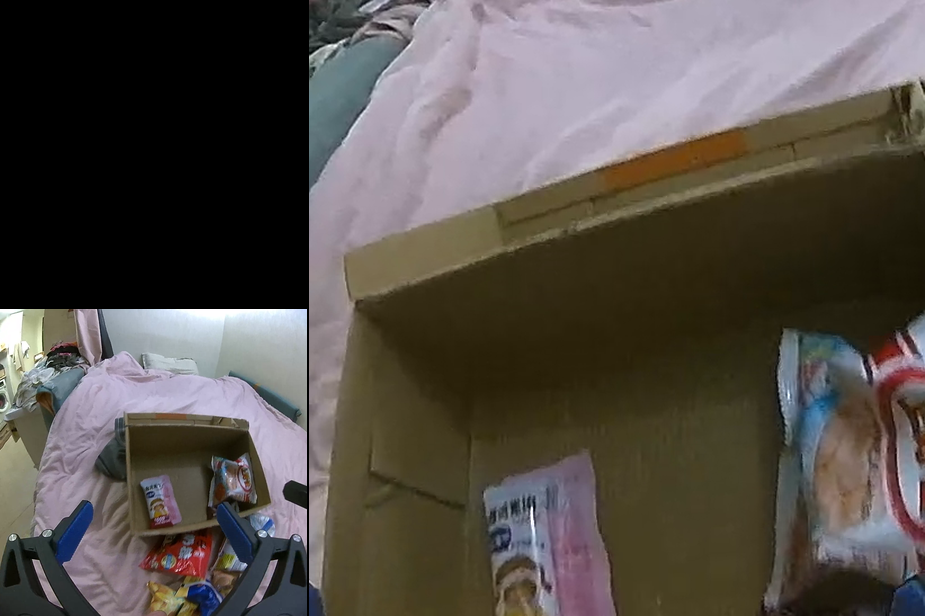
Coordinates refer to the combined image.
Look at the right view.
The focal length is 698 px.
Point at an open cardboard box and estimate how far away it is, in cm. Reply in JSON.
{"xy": [399, 445], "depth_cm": 34.1}
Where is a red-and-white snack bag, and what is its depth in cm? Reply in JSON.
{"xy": [895, 467], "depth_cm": 23.3}
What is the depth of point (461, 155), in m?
0.664
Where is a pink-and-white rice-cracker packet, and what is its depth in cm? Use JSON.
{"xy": [551, 563], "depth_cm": 33.1}
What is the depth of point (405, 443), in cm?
34.4
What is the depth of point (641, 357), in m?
0.365
